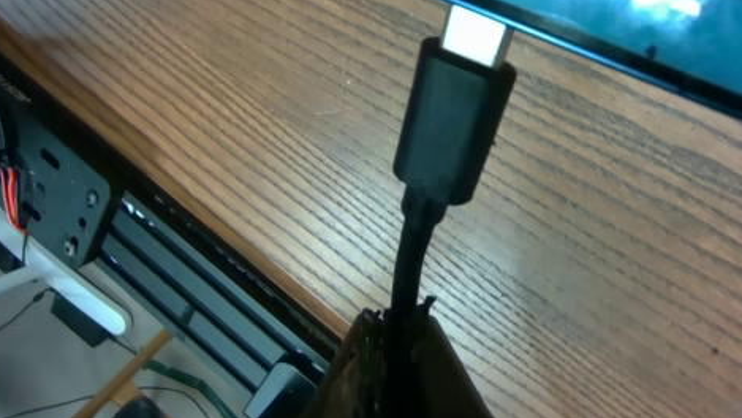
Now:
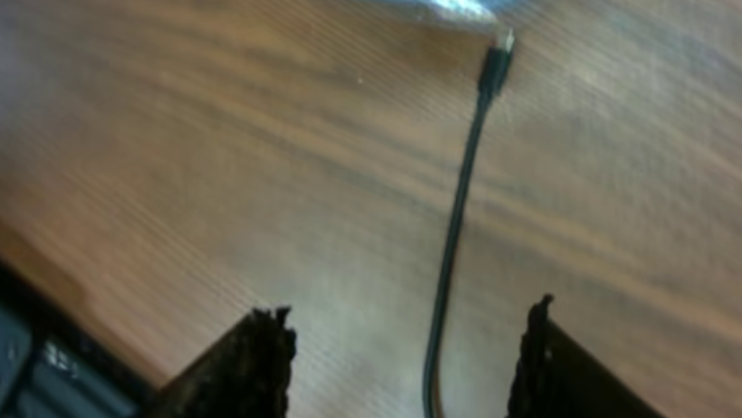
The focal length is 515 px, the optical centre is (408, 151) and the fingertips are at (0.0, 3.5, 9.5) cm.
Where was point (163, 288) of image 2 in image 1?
[230, 145]
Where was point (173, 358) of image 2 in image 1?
[240, 213]
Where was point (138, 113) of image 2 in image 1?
out of view
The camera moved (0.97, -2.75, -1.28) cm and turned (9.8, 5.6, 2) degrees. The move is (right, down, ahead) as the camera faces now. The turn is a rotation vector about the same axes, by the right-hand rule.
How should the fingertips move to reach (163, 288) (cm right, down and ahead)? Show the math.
Match in image 1: (230, 145)
Lens distortion: small
Corrected for the turn = (230, 145) rotated by (-9.8, -5.6, -2) degrees = (170, 243)
Parallax in y = 243 − 288 = -45 px
Pixels from centre = 243 − 151 = 92 px
Depth = (focal length × move down − pixels from centre × move ahead) / parallax = (515 × (-2.75) − 92 × (-1.28)) / (-45) = (-1416.25 − (-117.76)) / (-45) = -1298.49 / (-45) = 28.9 cm
Right of the camera = (x − centre x) × depth / focal length = (163 − 408) × 28.9 / 515 = -13.7 cm
Down from the camera = (y − centre y) × depth / focal length = (288 − 151) × 28.9 / 515 = 7.7 cm
From the fingertips = (right, down, depth) − fingertips = (-13.7, 7.7, 28.9) − (0.0, 3.5, 9.5) = (-13.7, 4.2, 19.4) cm
Would the fingertips close on that exact spot? no
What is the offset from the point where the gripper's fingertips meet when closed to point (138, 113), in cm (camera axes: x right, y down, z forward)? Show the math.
Match in image 1: out of view, so can't triangulate
Depth by eye ≈ 27.9 cm
Right of the camera = (x − centre x) × depth / focal length = (138 − 408) × 27.9 / 515 = -14.6 cm
Down from the camera = (y − centre y) × depth / focal length = (113 − 151) × 27.9 / 515 = -2.1 cm
From the fingertips = (right, down, depth) − fingertips = (-14.6, -2.1, 27.9) − (0.0, 3.5, 9.5) = (-14.6, -5.6, 18.4) cm
Would the fingertips close on that exact spot? no
